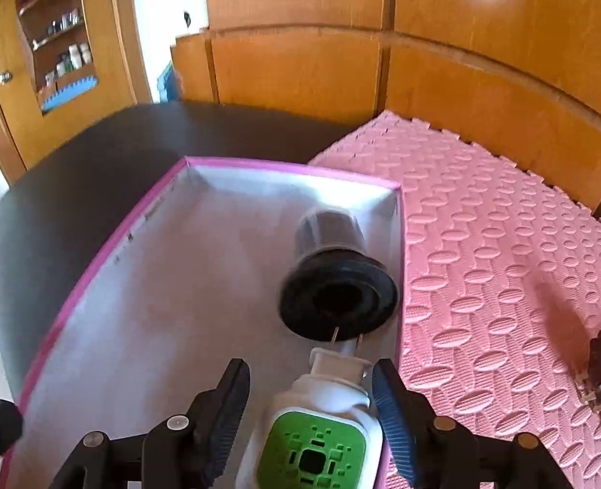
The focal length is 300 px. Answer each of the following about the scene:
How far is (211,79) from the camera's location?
58.0cm

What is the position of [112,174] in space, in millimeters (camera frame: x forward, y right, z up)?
(395, -293, 120)

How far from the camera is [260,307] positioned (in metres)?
0.17

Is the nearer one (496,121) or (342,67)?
(496,121)

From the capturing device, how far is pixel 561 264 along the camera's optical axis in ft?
0.67

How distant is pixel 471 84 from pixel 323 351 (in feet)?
1.28

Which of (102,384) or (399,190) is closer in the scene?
(102,384)

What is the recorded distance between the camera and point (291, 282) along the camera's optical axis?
0.14 metres

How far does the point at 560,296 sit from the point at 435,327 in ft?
0.45

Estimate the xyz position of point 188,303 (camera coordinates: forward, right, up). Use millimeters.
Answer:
(174, -70, -35)

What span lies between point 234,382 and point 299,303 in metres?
0.06

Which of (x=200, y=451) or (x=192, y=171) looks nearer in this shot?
(x=200, y=451)

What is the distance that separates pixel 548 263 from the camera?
0.20 meters

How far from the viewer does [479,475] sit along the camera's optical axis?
0.04 meters

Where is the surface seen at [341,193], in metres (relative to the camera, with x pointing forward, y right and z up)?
(0.231, 0.031, 0.040)

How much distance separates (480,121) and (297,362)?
39.1 cm

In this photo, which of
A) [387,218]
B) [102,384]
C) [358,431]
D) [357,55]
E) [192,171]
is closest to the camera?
[358,431]

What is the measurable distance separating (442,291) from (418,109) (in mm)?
315

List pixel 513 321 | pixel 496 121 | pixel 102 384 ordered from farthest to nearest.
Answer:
pixel 496 121, pixel 513 321, pixel 102 384

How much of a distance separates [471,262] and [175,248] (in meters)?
0.22

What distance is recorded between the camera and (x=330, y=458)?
0.08 meters

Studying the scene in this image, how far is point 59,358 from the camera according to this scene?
128mm

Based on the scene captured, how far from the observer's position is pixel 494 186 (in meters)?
0.28
